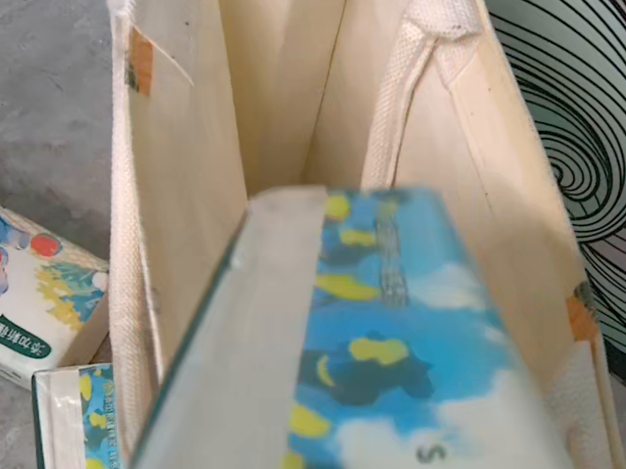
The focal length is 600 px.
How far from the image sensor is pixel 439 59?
25.1 centimetres

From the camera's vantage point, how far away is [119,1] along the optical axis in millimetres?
229

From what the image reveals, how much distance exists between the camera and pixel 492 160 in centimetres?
23.4

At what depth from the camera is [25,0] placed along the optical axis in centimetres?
57.3

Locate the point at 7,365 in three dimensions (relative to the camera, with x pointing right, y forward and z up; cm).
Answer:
(-18.9, 38.1, -7.9)

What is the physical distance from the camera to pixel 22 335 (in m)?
0.385

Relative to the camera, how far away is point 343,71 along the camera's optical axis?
330 millimetres

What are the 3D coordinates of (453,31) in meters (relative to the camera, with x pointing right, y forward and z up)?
(0.057, 0.244, 0.072)

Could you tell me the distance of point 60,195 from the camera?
0.495 metres

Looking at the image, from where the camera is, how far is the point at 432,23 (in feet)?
0.820

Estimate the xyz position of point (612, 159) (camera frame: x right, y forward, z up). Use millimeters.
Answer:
(234, 458, 52)

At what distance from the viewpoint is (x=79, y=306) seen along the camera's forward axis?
0.400 meters
